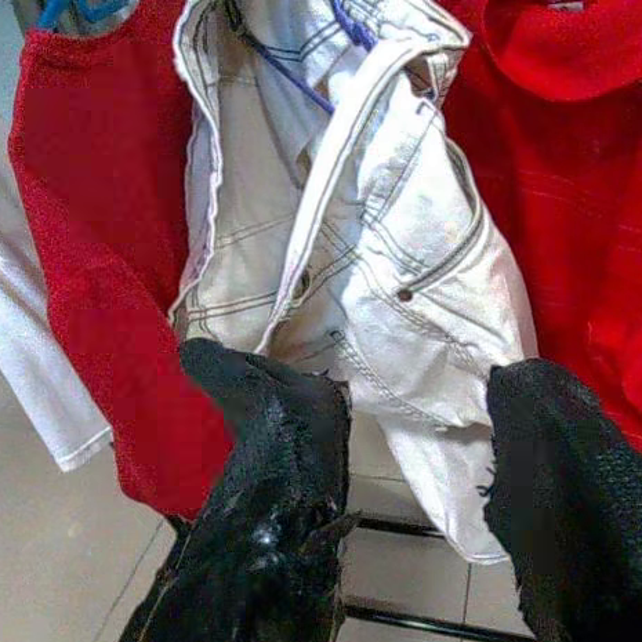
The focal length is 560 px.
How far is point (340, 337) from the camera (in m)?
0.358
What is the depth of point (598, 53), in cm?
27.8
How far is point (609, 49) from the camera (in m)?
0.273
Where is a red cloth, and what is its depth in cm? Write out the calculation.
Pixel: (100, 131)
Endpoints: (92, 39), (141, 500)
Span in the image = √((141 - 92)² + (500 - 39)²) = 464 px
Actual span ≈ 29.8 cm
Depth = focal length · actual span / span in the image = 560 · 29.8 / 464 = 36.0 cm
